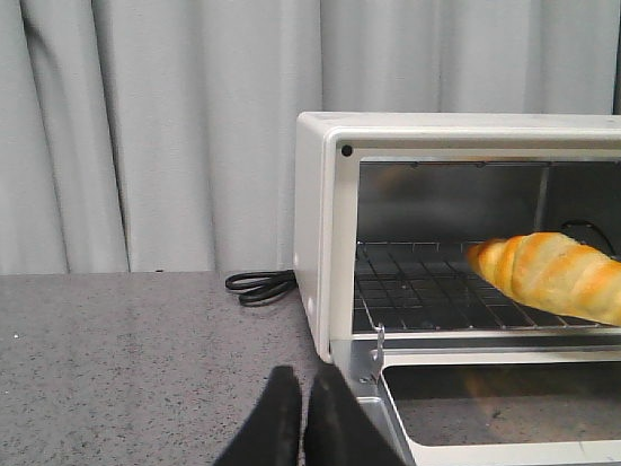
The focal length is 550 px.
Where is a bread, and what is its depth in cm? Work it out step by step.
Position in the image: (547, 271)
Endpoints: (560, 314), (579, 244)
Span in the image = sqrt((579 - 560)**2 + (314 - 244)**2) = 73 px
Physical span ~ 5.4 cm
Depth = focal length * physical span / span in the image = 550 * 5.4 / 73 = 40.7 cm
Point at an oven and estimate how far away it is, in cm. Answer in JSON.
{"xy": [526, 412], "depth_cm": 41.4}
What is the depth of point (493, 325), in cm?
47.3
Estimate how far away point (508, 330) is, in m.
0.452
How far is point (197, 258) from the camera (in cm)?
70.0
